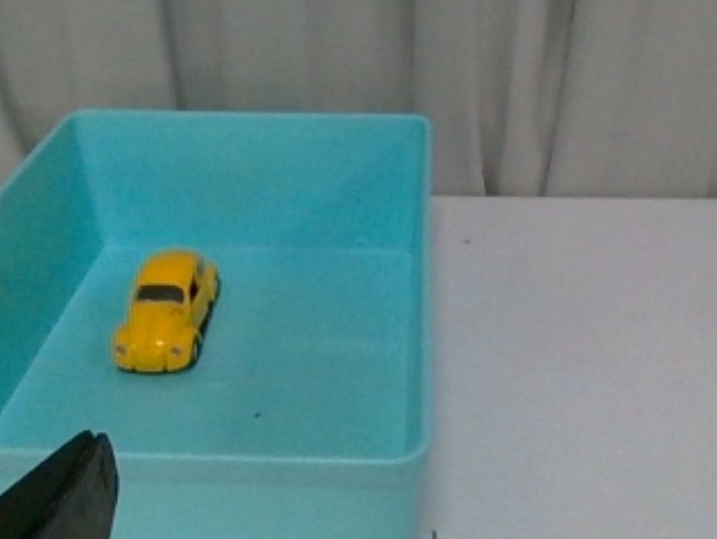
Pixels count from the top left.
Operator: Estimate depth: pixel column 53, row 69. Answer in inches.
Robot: 24.7 inches.
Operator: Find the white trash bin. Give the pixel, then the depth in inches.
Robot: No white trash bin in view, so I can't say.
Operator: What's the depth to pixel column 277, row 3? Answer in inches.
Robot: 23.5 inches.
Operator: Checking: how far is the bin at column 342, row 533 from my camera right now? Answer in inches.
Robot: 13.2 inches.
